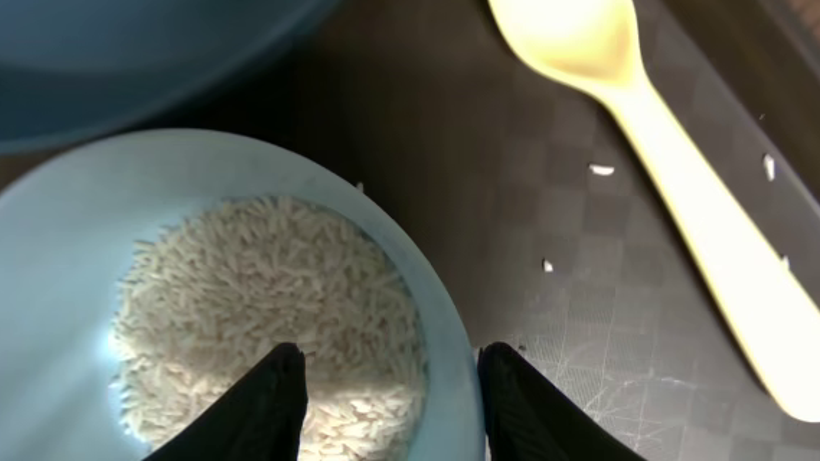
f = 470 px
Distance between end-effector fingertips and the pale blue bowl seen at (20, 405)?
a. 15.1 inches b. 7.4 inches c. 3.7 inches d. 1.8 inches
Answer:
c
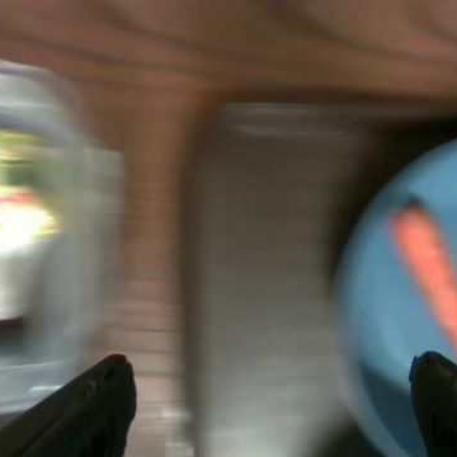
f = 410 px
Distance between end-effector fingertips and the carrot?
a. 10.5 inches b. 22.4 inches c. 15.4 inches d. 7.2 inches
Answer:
d
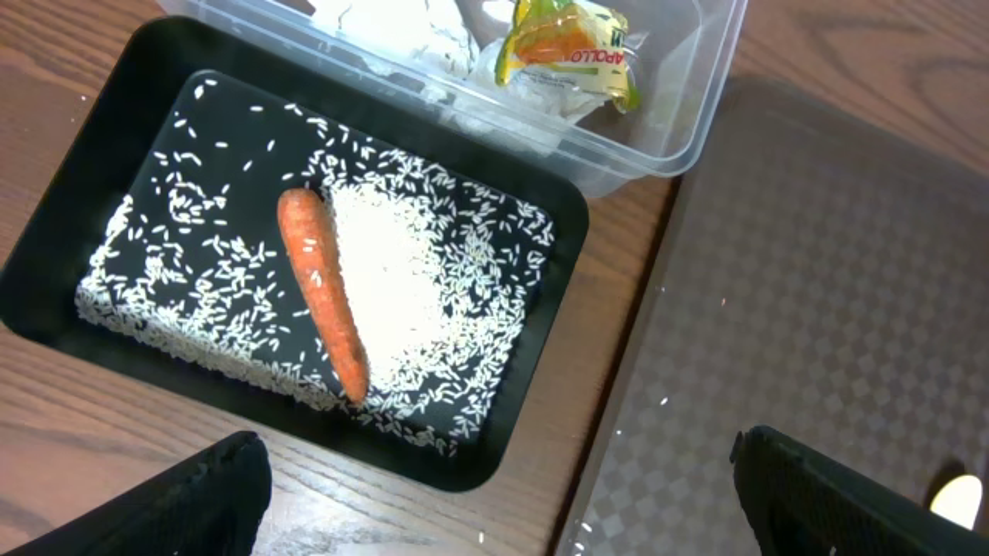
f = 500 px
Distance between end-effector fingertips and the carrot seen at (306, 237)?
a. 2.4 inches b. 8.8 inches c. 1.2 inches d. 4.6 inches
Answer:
b
